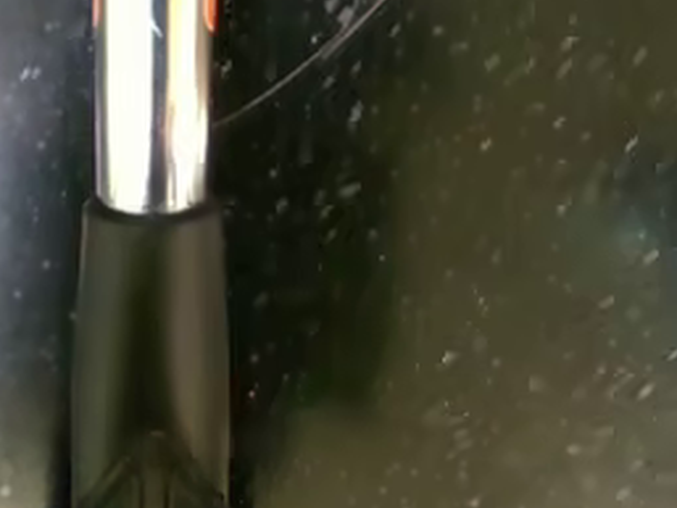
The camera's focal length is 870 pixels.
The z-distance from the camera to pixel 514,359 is 10 cm.
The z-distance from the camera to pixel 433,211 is 9 cm.
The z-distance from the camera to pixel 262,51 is 8 cm.
